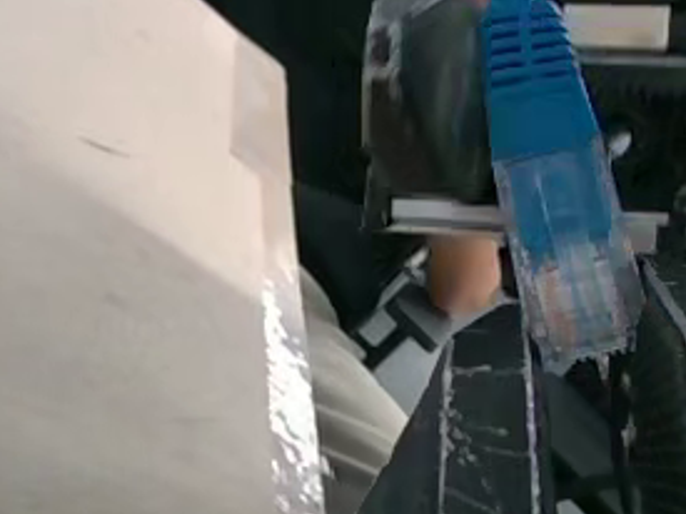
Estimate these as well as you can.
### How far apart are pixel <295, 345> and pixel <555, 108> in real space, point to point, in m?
0.335 metres

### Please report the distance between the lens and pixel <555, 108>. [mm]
100 millimetres

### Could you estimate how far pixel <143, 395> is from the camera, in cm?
32.4 centimetres

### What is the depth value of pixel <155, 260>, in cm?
39.7 centimetres

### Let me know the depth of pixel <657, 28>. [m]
0.177 metres

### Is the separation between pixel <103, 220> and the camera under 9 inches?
No

